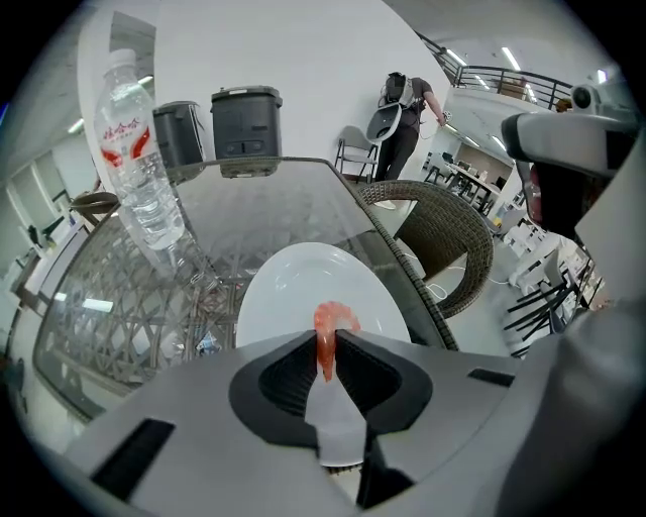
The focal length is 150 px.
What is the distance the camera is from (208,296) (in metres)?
0.123

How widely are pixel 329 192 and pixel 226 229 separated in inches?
8.11

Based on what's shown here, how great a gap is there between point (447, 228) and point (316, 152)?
1.893 metres

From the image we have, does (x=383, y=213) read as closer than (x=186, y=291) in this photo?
No

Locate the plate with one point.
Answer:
(304, 278)

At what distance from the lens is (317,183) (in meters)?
0.322

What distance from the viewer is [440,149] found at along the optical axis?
70.50 inches

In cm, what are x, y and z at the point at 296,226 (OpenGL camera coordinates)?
(-3.9, 4.4, -21.2)

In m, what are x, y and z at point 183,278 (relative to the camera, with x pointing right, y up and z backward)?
(-0.147, -0.021, -0.125)

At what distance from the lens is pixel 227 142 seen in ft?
2.979

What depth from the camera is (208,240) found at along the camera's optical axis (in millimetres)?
168

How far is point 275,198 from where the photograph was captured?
10.10 inches

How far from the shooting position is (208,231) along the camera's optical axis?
0.585ft

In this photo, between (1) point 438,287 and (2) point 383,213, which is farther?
(2) point 383,213

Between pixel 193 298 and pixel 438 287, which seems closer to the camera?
pixel 193 298

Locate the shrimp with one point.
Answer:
[328, 330]

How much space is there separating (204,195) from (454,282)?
1725 millimetres

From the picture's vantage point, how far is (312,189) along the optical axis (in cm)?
29.8

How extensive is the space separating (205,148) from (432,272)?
2.088 m
